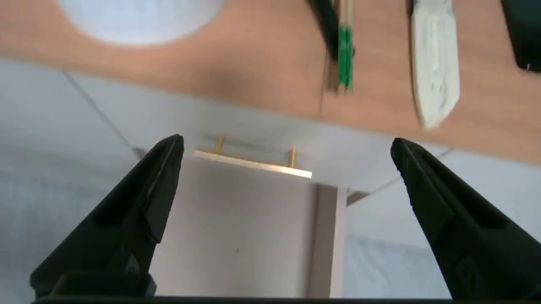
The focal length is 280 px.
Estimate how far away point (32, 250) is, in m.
0.898
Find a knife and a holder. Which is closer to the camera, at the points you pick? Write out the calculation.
Knife: pixel (434, 58), depth ≈ 27.9 cm
Holder: pixel (139, 19), depth ≈ 21.9 cm
Depths: 21.9 < 27.9
Closer to the camera: holder
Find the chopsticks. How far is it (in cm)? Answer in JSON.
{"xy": [344, 51], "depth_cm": 25.8}
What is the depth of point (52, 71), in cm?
28.0
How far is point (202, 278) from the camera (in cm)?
54.3
